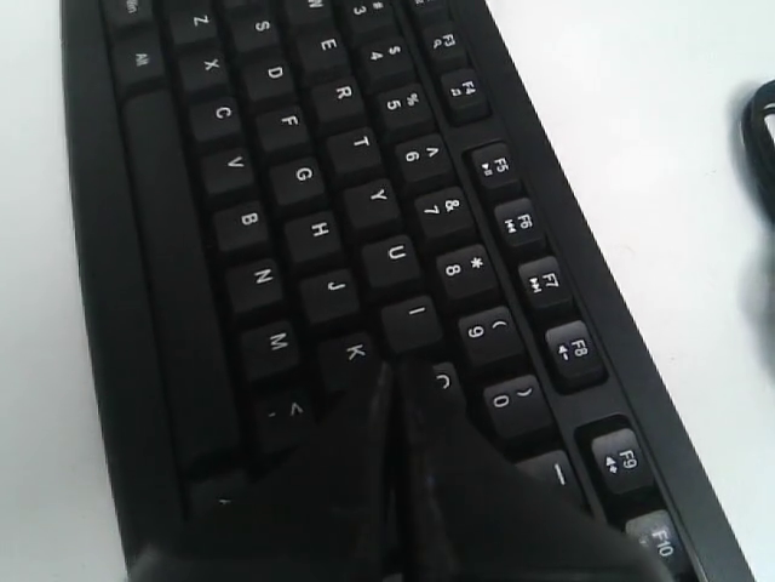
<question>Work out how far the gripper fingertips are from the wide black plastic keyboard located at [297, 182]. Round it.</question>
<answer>0.09 m away.</answer>
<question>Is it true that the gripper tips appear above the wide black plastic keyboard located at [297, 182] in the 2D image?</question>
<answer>No.</answer>
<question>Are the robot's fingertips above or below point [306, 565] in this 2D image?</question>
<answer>The robot's fingertips appear above point [306, 565] in the 2D image.</answer>
